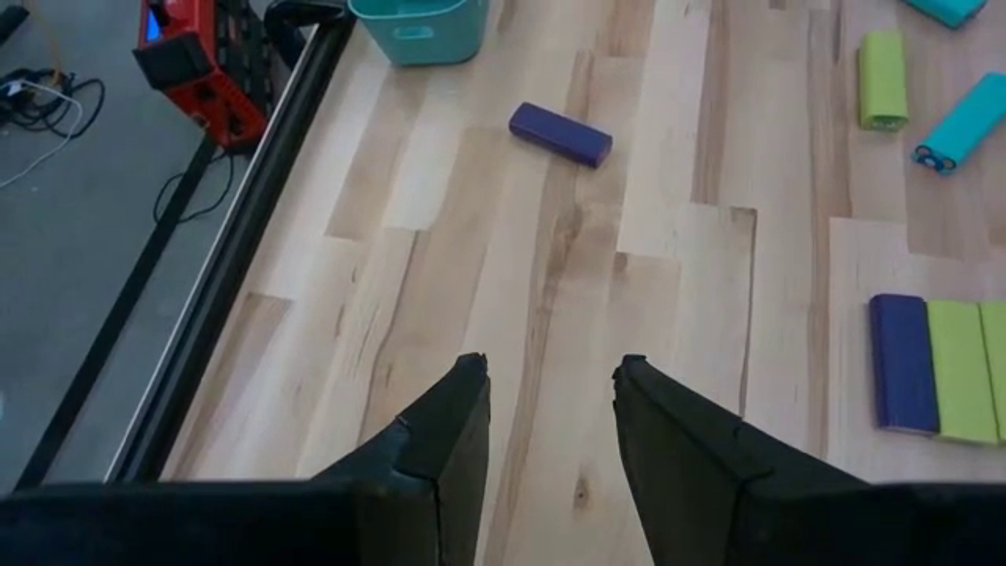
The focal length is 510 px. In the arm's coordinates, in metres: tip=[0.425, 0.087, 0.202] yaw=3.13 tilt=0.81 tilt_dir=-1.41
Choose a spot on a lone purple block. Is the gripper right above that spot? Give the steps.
Lone purple block: pixel (560, 134)
Going straight down, the gripper lands at: (591, 472)
Error right in the picture ≈ -0.006 m
Error up in the picture ≈ 0.231 m
Picture right, in the arm's axes = (cos(yaw), sin(yaw)) = (cos(3.13), sin(3.13)) = (-1.000, 0.012)
Picture up, in the arm's axes = (-sin(yaw), cos(yaw)) = (-0.012, -1.000)
Move = error right * picture right + error up * picture up = -0.006 * (-1.000, 0.012) + 0.231 * (-0.012, -1.000) = (0.003, -0.231) m
New position = tip + move = (0.425, 0.087) + (0.003, -0.231) = (0.428, -0.144) m
Distance to move = sqrt(0.003^2 + (-0.231)^2) = 0.231 m
Lined up (within 0.02 m)? 0.231 >= 0.02, so no
